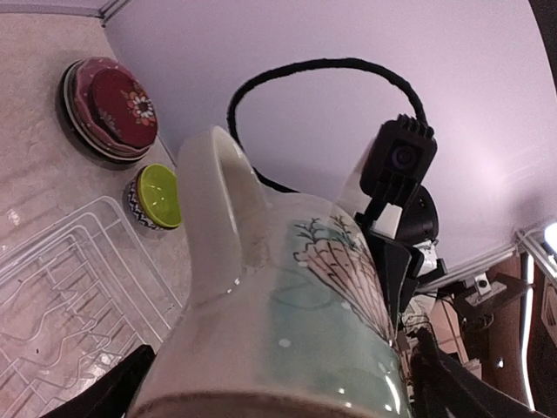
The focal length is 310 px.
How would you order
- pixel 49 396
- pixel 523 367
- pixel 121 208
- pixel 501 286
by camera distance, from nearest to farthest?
pixel 49 396 < pixel 121 208 < pixel 501 286 < pixel 523 367

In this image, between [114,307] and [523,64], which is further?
[523,64]

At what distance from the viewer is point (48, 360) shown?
256mm

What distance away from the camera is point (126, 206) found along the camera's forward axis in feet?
1.576

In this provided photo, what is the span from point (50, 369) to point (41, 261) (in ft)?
0.438

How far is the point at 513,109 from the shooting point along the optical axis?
554 mm

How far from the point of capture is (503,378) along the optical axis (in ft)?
6.845

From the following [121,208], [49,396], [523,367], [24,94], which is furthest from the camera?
[523,367]

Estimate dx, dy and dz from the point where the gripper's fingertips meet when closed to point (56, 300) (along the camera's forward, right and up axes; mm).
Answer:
(207, -279, -63)

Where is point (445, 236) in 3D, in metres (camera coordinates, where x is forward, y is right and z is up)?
(0.717, 0.429, -0.069)

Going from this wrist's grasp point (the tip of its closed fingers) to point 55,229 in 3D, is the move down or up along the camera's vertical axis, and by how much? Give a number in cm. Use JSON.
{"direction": "up", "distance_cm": 2.4}

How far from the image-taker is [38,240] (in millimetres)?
306

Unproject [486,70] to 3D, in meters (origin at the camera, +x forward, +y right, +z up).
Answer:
(0.532, 0.463, 0.313)

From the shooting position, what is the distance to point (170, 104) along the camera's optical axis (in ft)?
2.220

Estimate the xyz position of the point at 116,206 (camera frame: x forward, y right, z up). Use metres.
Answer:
(0.459, -0.269, 0.005)

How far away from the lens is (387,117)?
62.1 cm

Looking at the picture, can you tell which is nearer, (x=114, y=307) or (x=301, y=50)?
(x=114, y=307)

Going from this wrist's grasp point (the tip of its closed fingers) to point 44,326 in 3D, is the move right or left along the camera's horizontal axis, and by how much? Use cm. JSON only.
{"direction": "left", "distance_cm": 27.9}

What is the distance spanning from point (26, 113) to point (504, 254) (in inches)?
43.62

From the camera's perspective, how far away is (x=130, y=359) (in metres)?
0.080

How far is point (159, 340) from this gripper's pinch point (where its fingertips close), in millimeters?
425

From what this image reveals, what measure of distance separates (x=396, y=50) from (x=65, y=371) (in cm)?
78.4

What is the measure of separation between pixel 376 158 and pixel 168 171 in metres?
0.430

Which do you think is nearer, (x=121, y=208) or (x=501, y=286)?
(x=121, y=208)

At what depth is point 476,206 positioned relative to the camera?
2.198ft

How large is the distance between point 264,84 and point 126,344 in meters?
0.561

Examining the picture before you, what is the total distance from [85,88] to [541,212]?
1.077 m
